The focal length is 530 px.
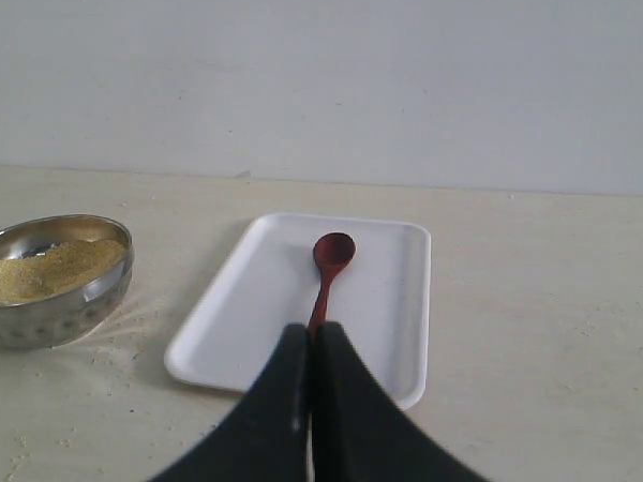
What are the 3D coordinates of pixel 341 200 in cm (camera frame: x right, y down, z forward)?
(2.5, -5.0, 65.9)

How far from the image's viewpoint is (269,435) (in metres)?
0.07

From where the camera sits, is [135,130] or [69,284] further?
[135,130]

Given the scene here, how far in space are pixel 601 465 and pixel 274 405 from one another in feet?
1.08

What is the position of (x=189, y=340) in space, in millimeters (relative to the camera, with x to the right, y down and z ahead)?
(-107, 80, 430)

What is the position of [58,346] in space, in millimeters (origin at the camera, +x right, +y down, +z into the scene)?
(-213, 85, 433)

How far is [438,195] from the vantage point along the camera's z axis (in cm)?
66.9

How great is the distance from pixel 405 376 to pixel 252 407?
0.33 meters

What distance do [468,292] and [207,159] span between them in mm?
400

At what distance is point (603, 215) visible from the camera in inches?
24.24

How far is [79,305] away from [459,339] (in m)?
0.29

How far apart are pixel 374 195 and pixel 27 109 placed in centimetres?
48.3

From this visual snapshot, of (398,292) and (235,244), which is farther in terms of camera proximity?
(235,244)

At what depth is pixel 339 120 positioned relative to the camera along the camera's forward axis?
0.66 metres

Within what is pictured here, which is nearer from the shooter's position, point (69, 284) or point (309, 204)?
point (69, 284)

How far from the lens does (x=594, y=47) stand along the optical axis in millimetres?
565

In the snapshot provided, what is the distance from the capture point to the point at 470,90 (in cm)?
61.0

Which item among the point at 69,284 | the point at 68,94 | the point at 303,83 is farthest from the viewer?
the point at 68,94

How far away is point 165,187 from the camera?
2.289 feet

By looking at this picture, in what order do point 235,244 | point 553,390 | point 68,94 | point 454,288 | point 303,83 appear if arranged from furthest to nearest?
point 68,94
point 303,83
point 235,244
point 454,288
point 553,390

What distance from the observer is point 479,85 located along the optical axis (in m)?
0.60

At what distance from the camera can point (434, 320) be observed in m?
0.45

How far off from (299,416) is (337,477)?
0.55 inches
